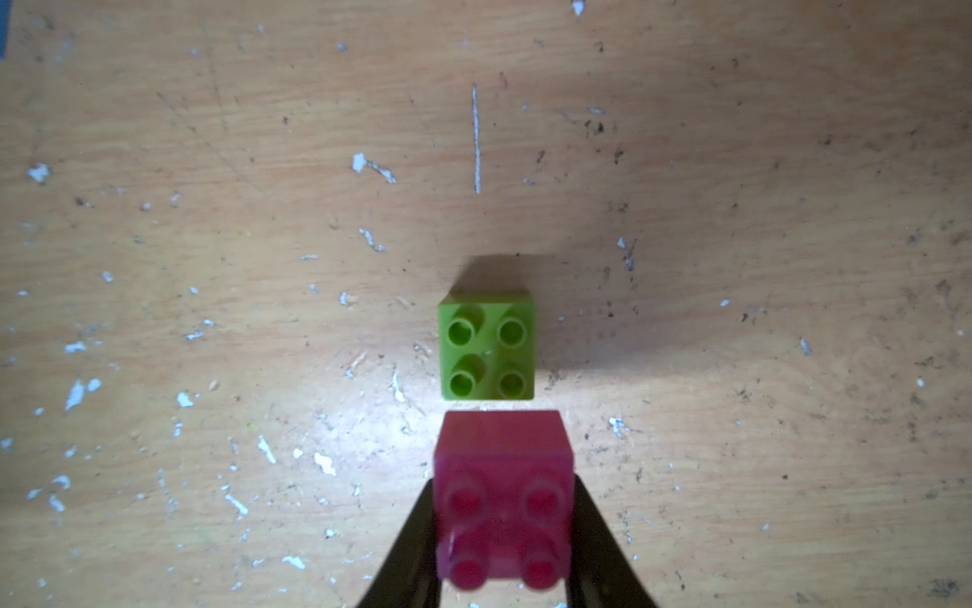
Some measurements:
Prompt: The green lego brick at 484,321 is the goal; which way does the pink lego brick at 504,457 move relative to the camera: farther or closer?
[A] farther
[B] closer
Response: A

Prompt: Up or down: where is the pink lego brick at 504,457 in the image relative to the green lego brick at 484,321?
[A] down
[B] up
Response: A

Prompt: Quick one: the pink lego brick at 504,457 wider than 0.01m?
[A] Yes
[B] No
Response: A

